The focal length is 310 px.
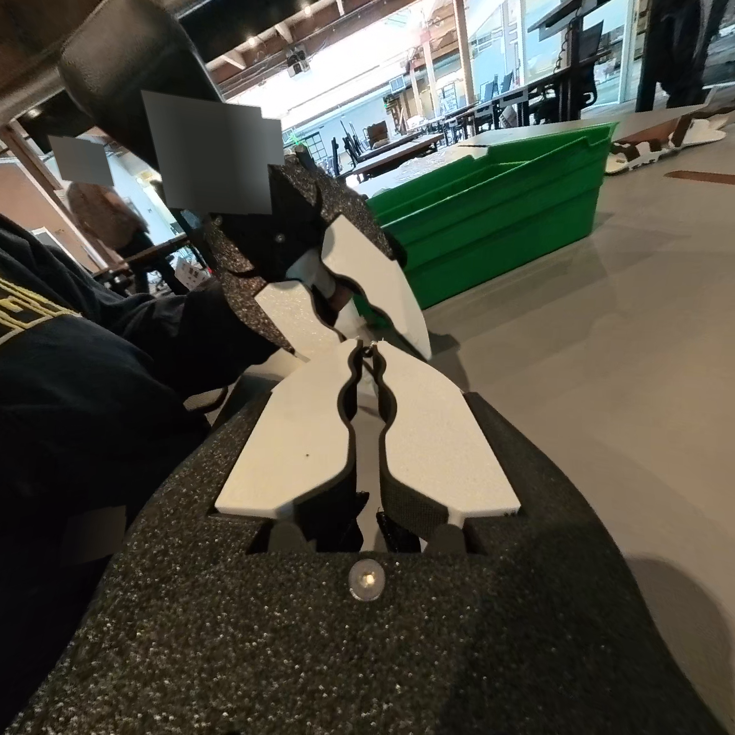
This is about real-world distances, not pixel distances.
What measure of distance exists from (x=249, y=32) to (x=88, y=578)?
5931mm

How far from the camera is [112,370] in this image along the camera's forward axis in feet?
0.758

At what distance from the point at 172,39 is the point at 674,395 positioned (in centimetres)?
27.4

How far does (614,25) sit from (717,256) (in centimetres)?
717.5

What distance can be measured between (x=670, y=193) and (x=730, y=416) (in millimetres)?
360

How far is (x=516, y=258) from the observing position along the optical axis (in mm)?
342

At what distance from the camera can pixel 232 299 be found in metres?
0.177

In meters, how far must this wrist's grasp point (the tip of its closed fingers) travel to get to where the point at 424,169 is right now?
1.159

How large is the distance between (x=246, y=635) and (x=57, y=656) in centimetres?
19.8

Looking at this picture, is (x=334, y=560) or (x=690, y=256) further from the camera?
(x=690, y=256)

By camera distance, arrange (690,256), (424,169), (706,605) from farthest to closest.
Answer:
(424,169) → (690,256) → (706,605)

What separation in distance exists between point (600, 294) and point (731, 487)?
0.180 meters

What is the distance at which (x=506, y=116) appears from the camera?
4149 millimetres

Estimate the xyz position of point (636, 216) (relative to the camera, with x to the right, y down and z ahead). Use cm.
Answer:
(30.7, -17.3, 35.2)

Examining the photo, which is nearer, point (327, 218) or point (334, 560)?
point (334, 560)

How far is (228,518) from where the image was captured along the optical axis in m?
0.061

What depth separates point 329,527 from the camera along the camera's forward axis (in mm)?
73

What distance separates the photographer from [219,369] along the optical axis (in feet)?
1.031

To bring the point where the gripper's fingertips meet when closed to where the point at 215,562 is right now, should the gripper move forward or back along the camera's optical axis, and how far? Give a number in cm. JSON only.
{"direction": "back", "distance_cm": 8.9}

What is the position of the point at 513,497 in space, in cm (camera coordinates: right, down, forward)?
(3.1, 2.7, 6.5)

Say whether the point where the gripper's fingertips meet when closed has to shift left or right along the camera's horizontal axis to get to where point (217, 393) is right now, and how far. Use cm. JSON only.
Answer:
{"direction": "left", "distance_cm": 18.0}

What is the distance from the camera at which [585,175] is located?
30.8cm

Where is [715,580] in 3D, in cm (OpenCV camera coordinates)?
(12.7, 7.8, 11.3)

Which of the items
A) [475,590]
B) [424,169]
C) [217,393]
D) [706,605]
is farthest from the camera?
[424,169]

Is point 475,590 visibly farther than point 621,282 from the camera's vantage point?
No

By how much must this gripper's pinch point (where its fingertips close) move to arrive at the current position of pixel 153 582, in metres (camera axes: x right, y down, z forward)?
(-0.036, 0.046, -0.091)

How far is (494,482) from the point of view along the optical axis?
0.222ft
